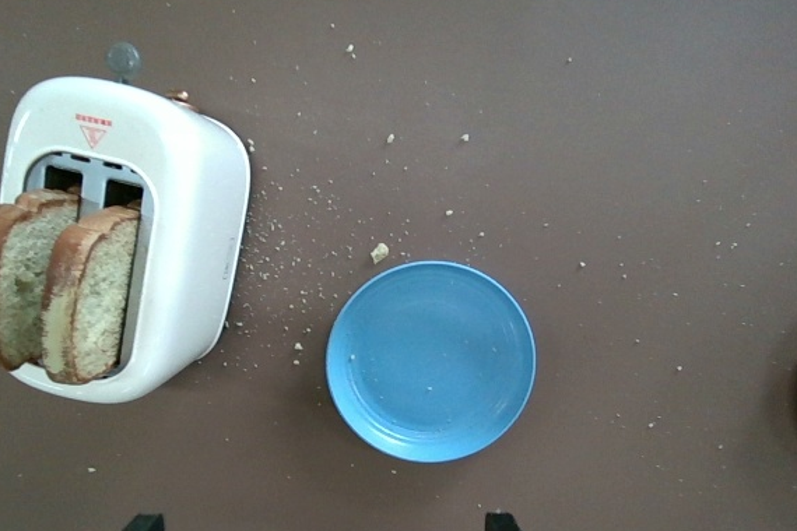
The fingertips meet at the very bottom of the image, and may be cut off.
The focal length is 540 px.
Prompt: Could you tell me the side and height adjustment to line the gripper up with the toast at (x=10, y=248), in cm?
Response: left: 18.9 centimeters, up: 9.1 centimeters

Prompt: How much should the claw move across and up or down to aim at the toaster at (x=125, y=143), in cm?
Response: left: 14.2 centimeters, up: 16.0 centimeters

Prompt: Is the blue plate at (x=429, y=355) left or right of the gripper, and by how much, in cm?
Response: right: 7.7 centimeters

